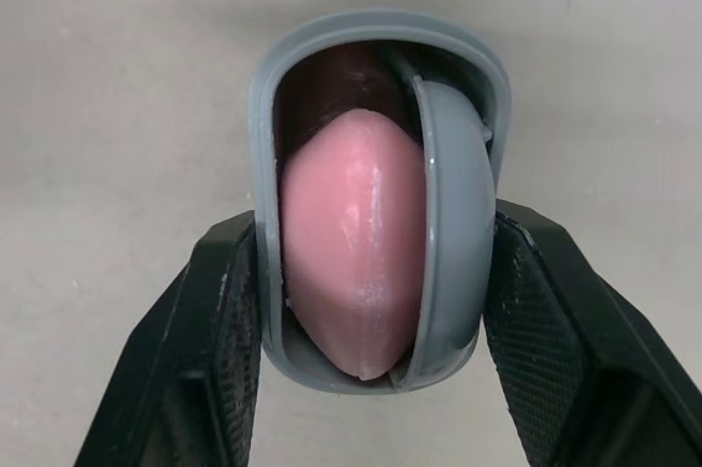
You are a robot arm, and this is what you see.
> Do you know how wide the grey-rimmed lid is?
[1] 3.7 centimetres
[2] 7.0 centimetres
1
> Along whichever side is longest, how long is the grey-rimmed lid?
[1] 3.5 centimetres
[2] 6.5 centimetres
2
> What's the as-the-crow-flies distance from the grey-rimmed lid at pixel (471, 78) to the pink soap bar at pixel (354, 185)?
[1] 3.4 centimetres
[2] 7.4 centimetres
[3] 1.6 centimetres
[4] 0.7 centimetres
1
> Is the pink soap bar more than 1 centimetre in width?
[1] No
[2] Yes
2
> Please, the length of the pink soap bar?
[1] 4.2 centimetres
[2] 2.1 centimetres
1
